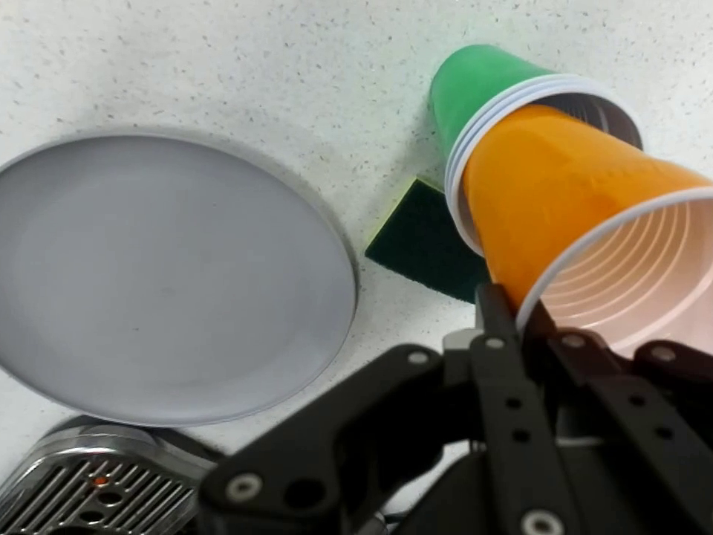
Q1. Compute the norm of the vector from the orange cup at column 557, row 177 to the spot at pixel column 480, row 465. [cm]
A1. 9.7

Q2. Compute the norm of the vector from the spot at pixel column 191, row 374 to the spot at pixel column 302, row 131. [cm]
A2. 22.9

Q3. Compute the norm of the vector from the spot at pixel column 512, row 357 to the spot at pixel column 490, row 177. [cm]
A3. 9.1

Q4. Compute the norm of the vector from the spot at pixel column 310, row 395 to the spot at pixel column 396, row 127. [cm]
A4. 26.6

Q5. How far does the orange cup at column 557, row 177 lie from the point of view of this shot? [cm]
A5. 15.5

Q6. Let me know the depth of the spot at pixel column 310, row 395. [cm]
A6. 50.7

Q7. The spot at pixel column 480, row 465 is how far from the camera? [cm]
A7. 8.9

